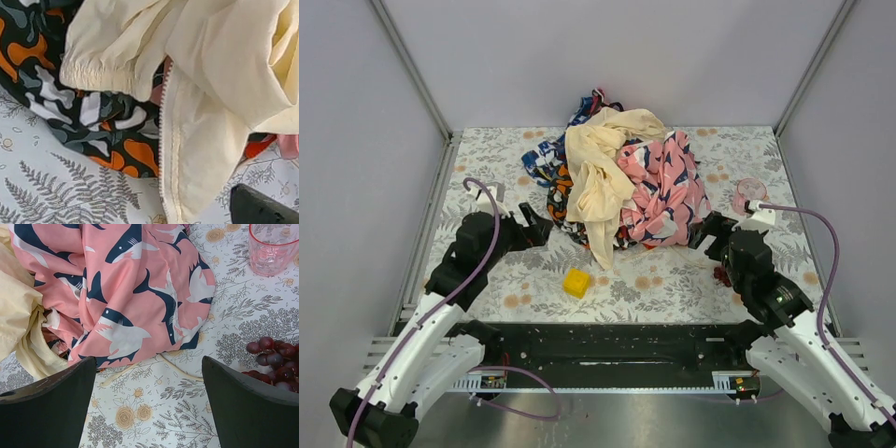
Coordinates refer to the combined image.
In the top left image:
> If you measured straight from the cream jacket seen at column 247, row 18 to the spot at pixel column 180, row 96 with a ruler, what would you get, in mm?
81 millimeters
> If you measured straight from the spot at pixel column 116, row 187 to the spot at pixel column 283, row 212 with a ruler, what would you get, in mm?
276 millimeters
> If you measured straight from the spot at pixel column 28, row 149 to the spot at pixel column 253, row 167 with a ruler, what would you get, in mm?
259 millimeters
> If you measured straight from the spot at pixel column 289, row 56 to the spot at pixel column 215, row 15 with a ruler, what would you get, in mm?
59 millimeters
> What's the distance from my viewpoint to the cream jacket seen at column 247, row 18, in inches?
8.9 inches
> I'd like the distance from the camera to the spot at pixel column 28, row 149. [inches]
13.5 inches
